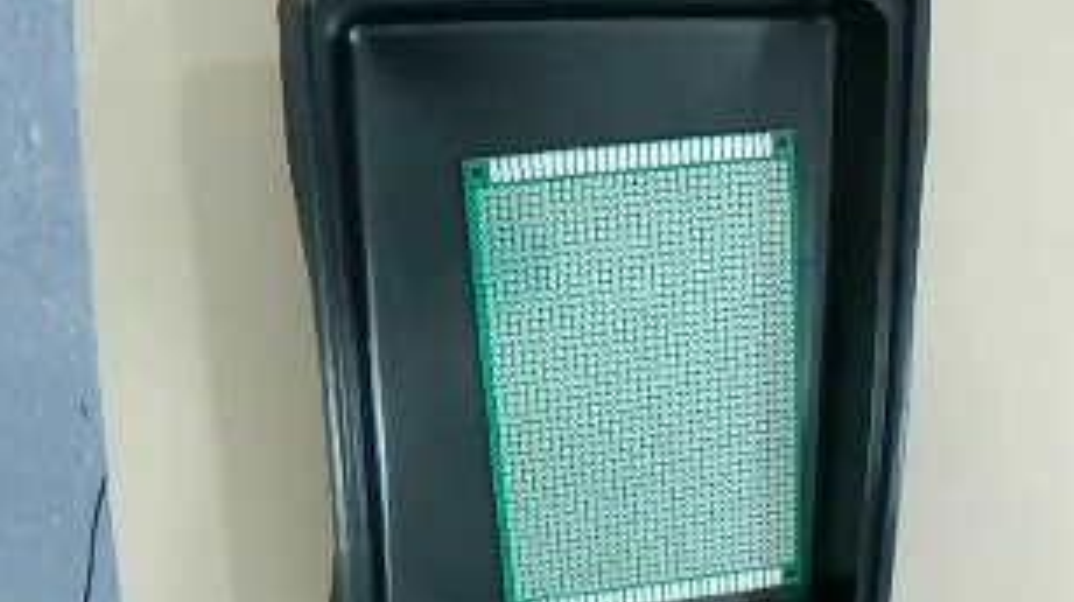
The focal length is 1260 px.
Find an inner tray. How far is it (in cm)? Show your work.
Pixel: (428, 61)
Edges: (325, 369), (907, 322)
Size in pixels = √((907 - 325)² + (369 - 322)²) = 584 px
True size ≈ 13.2 cm
Distance = focal length × true size / size in pixels = 1260 × 13.2 / 584 = 28.5 cm
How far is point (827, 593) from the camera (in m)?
0.319
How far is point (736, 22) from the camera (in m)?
0.273
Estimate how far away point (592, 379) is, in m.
0.303
